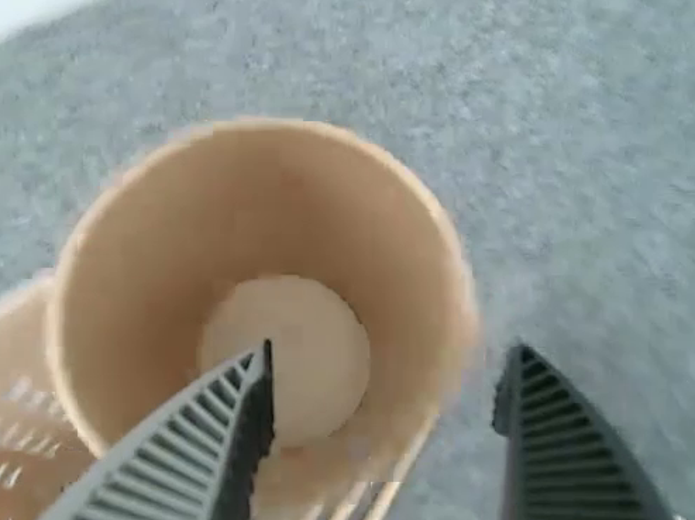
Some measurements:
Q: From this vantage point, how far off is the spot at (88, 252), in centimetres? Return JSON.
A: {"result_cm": 13.2}
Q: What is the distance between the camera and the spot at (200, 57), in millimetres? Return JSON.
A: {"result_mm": 363}
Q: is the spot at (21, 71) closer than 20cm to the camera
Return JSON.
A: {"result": false}
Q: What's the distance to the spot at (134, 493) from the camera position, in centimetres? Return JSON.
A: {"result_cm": 8.8}
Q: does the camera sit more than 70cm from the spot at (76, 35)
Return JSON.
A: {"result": false}
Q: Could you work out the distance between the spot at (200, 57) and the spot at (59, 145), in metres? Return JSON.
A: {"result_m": 0.093}
